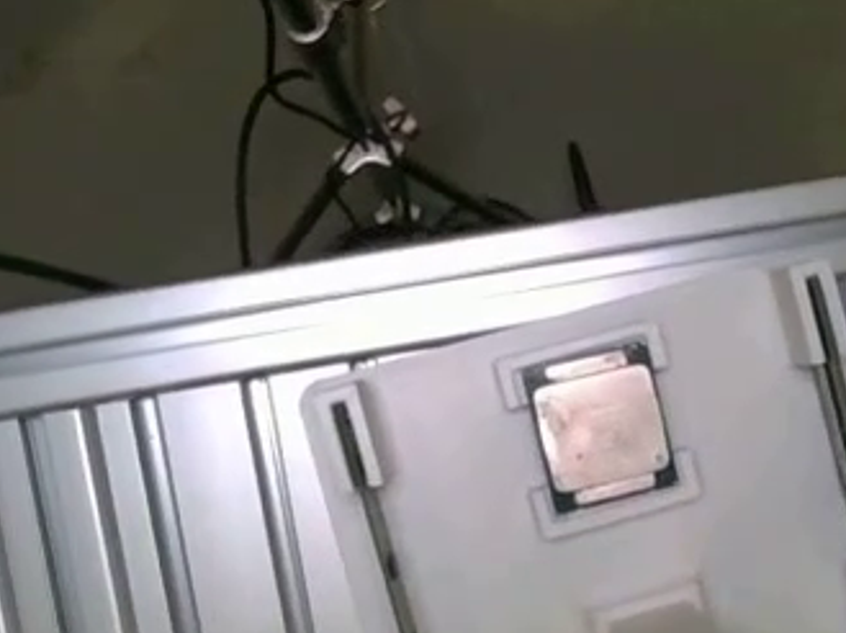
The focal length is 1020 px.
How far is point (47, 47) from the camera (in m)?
1.174
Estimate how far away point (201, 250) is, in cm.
117.8
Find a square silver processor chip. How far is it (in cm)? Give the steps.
Position in the image: (605, 443)
Edges: (584, 356), (617, 496)
Apparent size = sqrt((617 - 584)**2 + (496 - 356)**2) = 144 px
Real size ~ 5.0 cm
Distance = focal length * real size / apparent size = 1020 * 5.0 / 144 = 35.4 cm
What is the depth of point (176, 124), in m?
1.180
